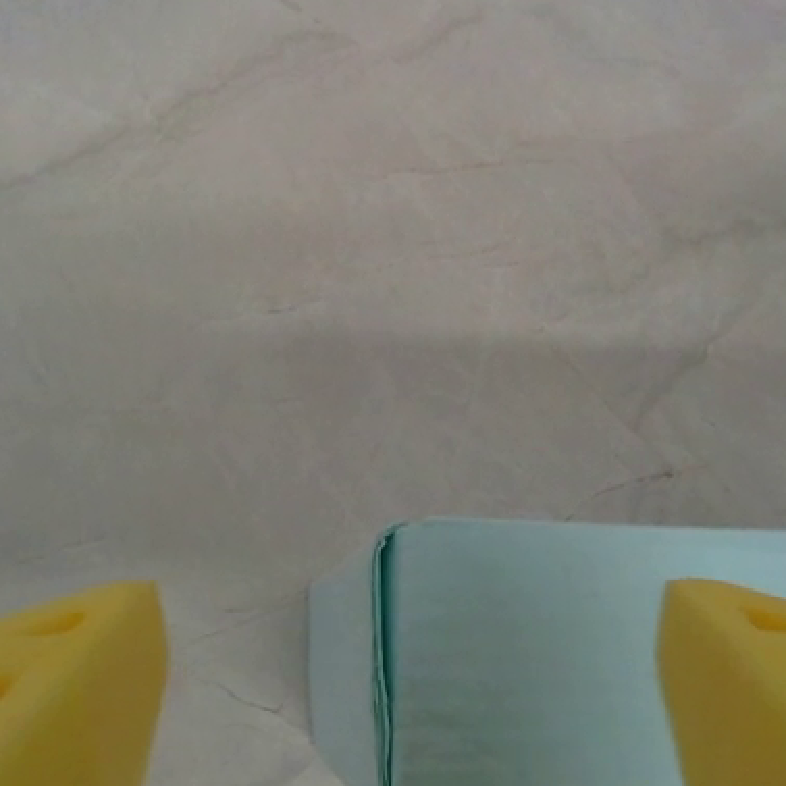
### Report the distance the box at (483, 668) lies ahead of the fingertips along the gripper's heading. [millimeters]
16 millimetres

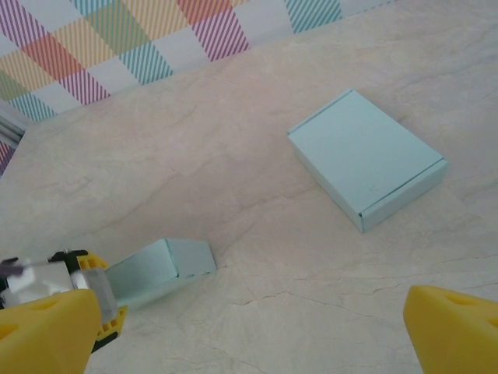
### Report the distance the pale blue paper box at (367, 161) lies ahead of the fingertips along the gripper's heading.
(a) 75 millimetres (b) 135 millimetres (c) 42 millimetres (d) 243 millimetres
d

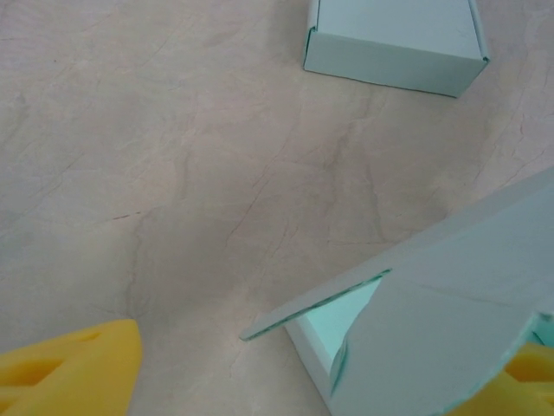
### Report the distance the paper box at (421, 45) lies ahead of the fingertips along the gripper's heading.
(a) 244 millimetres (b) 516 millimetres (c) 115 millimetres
a

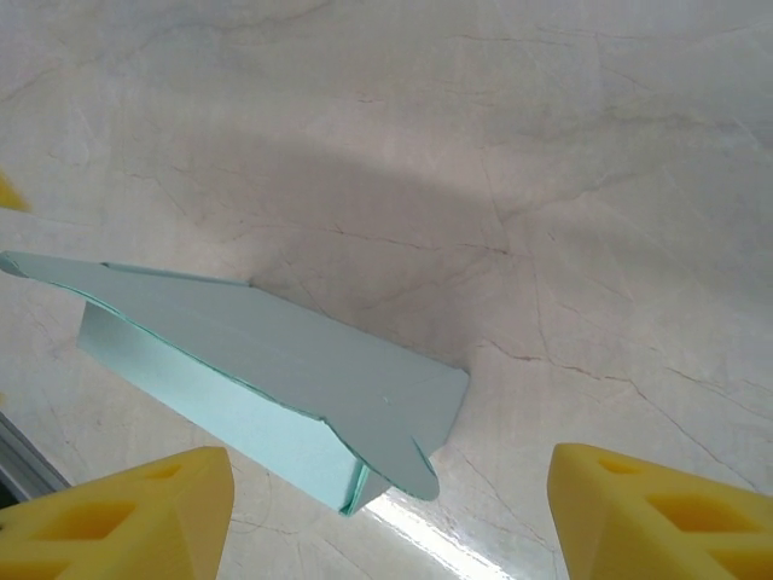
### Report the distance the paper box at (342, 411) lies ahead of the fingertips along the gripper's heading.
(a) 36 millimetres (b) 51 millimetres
a

